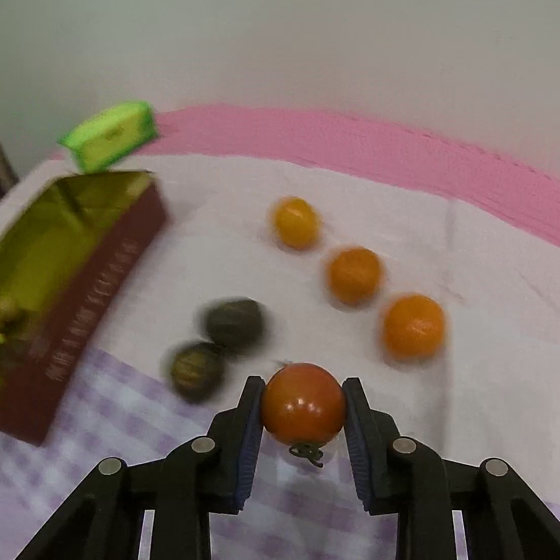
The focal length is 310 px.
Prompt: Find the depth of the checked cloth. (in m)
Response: Approx. 0.125 meters

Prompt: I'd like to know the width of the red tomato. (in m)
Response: Approx. 0.030 meters

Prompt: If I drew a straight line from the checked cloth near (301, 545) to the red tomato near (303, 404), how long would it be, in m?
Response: Approx. 0.094 meters

